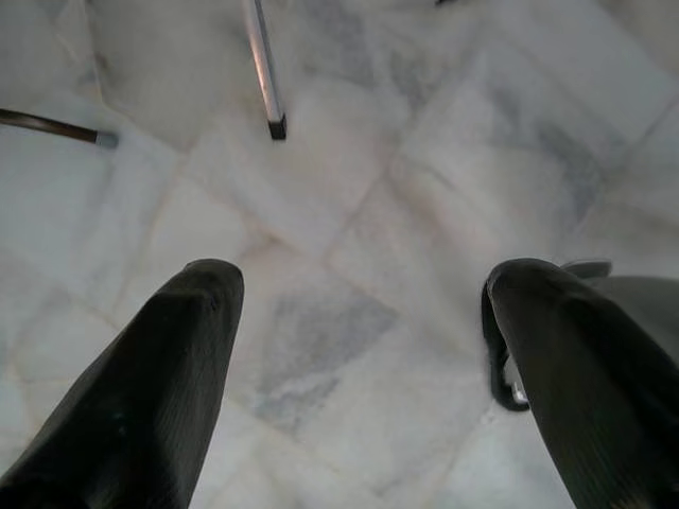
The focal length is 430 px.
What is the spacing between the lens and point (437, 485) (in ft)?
2.004

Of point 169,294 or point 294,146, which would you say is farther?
point 294,146

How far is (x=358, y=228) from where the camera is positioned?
2.076 feet

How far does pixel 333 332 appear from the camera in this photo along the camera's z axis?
632 millimetres

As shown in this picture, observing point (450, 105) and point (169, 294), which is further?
point (450, 105)

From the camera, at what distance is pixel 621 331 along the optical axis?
0.066 metres

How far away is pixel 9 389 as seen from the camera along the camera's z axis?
0.684 m

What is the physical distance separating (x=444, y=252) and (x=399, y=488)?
344 mm

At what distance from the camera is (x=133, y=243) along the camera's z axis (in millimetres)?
665

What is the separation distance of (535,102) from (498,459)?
20.14 inches

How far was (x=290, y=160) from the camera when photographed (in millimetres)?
643

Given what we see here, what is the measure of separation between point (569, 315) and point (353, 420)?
599 mm

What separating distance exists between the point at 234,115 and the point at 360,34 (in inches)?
8.79

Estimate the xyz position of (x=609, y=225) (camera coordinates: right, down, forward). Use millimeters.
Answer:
(375, -44, 602)

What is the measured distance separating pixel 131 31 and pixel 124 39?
0.017 metres

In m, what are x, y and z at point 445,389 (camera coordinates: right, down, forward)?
(0.145, 0.190, 0.614)

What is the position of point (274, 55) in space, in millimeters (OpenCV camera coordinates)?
(-104, -305, 650)

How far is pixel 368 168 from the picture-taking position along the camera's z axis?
633mm

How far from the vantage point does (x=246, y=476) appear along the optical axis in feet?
2.090

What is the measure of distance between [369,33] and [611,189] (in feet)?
1.364
